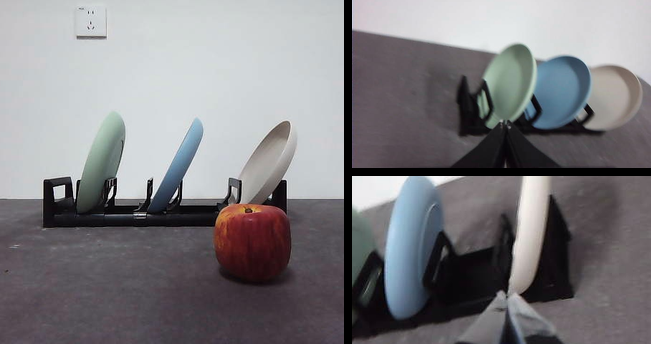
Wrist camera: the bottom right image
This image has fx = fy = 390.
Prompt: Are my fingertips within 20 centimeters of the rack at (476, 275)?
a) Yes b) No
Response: b) No

